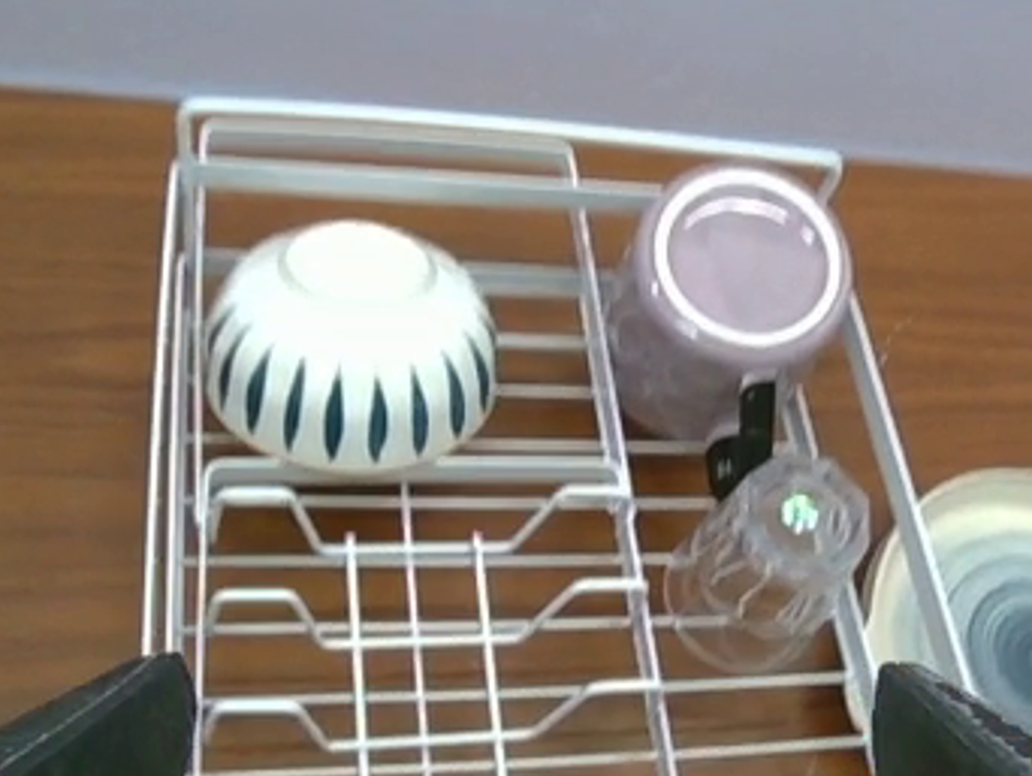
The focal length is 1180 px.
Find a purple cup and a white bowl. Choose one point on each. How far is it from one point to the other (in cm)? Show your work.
Purple cup: pixel (728, 288), depth ≈ 42.8 cm
White bowl: pixel (351, 342), depth ≈ 40.6 cm
Gap in the image plane ≈ 13.5 cm
Depth gap = 42.8 - 40.6 = 2.2 cm
Distance = √(gap in the image plane² + depth gap²) = √(13.5² + 2.2²) = 13.7 cm
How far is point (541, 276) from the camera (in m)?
0.517
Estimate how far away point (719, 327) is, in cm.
42.0
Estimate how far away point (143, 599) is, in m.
0.456
